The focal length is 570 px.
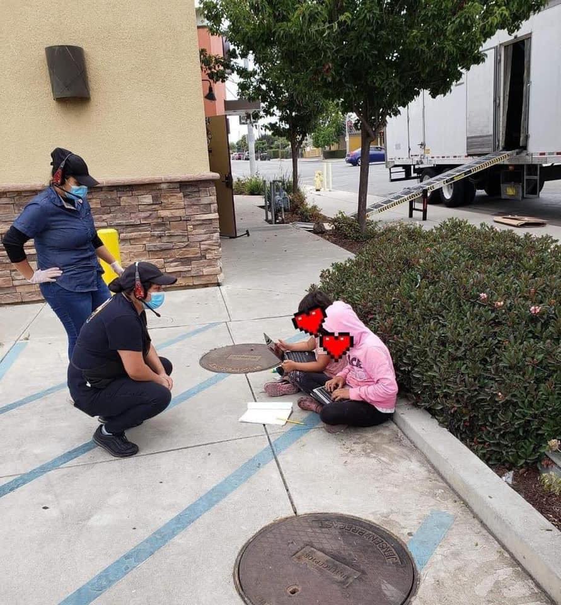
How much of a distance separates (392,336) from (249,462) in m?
1.40

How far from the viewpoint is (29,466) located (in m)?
3.50

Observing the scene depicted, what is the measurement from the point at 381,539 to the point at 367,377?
1.17 metres

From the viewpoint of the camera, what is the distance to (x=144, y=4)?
7.02 metres

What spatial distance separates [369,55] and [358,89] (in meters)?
0.85

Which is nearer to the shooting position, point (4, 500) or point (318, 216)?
point (4, 500)

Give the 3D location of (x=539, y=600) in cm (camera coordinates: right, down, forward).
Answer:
(106, 121, 231)

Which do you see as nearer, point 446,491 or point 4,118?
point 446,491

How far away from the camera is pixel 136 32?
705cm

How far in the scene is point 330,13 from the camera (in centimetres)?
864

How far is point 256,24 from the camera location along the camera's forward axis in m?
9.41

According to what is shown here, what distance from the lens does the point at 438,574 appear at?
2.48 metres

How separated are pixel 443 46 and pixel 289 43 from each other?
2.37 m

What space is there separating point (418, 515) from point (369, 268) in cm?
294

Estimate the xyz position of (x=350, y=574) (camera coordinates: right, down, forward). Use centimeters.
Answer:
(31, 119, 249)

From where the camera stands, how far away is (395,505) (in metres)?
2.97

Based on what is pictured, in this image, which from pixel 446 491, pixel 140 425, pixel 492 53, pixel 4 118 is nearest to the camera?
pixel 446 491

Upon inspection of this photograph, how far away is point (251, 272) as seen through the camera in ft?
28.9

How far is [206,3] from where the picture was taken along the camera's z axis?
13047 mm

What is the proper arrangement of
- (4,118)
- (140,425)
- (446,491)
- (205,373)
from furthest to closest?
(4,118)
(205,373)
(140,425)
(446,491)

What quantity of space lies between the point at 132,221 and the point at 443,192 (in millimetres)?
11269

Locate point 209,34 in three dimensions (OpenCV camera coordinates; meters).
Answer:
(-1.85, -7.01, 14.84)

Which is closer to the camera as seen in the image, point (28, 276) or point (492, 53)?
point (28, 276)
